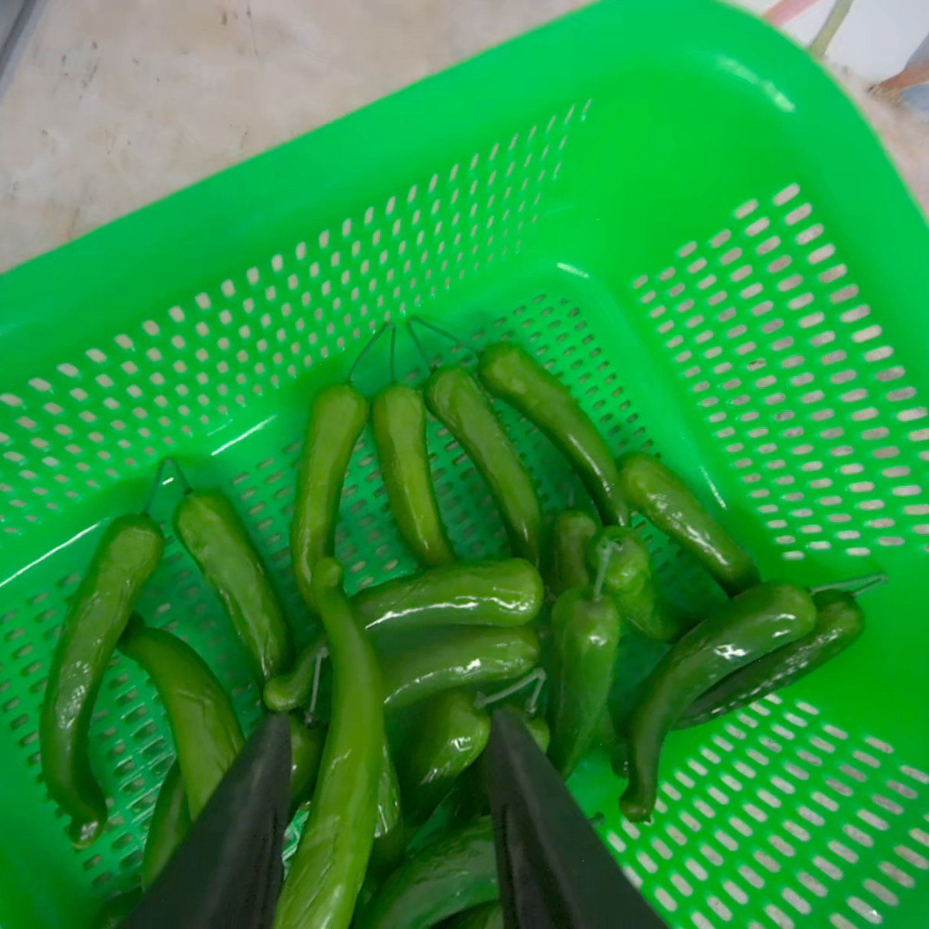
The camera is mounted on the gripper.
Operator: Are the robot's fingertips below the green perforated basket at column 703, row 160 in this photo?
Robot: Yes
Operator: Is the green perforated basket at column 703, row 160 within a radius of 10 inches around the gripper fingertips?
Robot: Yes
